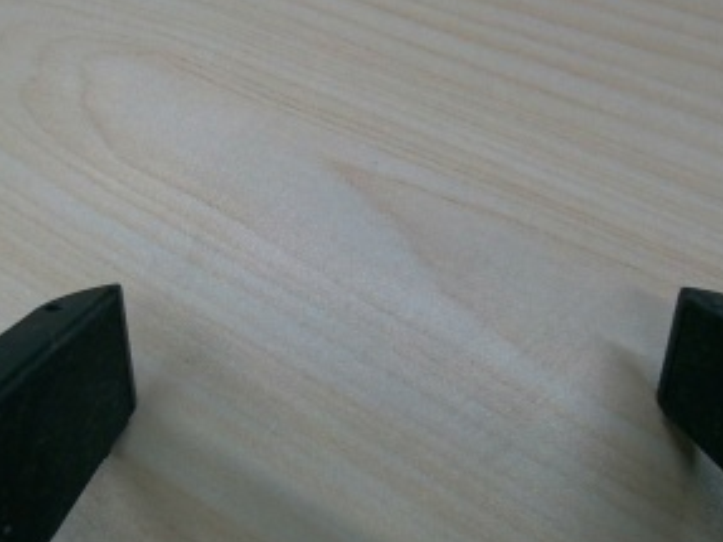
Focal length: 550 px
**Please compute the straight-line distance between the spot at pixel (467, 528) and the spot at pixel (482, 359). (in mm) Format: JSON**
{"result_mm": 29}

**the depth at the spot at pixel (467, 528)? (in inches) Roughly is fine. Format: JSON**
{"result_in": 3}

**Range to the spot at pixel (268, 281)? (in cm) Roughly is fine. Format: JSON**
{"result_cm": 11}

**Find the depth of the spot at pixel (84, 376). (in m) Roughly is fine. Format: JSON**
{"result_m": 0.07}

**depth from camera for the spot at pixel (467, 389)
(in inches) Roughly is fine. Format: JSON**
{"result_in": 4}

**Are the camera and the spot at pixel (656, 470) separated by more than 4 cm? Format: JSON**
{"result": true}

